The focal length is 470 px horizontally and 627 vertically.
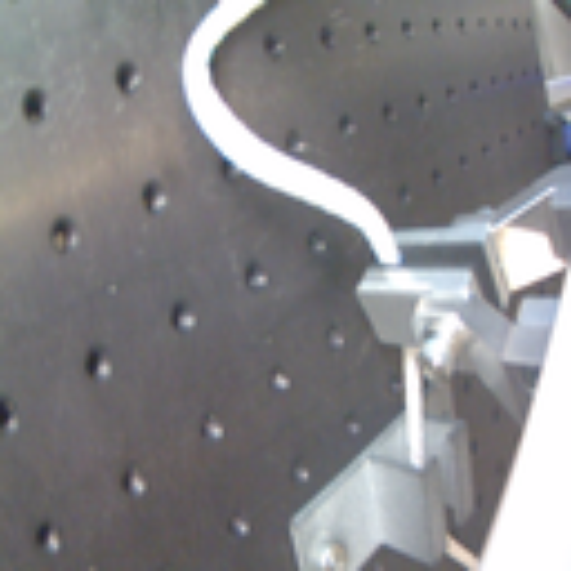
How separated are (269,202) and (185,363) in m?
0.044

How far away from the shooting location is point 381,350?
167mm

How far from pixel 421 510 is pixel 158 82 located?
0.125m

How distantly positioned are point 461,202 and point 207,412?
0.456ft

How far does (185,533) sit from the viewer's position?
120 millimetres

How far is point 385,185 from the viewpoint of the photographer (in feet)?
0.557

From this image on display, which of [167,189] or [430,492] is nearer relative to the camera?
[167,189]

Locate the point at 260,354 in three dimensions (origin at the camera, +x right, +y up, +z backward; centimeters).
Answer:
(-0.6, -1.5, -13.6)

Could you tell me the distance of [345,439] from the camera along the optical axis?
0.156m

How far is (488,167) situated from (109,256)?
18.8cm

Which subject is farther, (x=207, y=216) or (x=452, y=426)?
(x=452, y=426)

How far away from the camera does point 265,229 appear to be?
0.137 meters

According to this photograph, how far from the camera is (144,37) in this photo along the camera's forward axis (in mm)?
115

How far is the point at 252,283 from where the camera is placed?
13.7 cm

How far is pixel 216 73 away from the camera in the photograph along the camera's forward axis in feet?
0.419

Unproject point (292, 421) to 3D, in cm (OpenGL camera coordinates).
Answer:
(0.3, -3.2, -14.2)

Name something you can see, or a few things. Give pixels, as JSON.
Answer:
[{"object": "cable", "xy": [247, 149]}]

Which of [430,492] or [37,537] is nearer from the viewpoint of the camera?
[37,537]
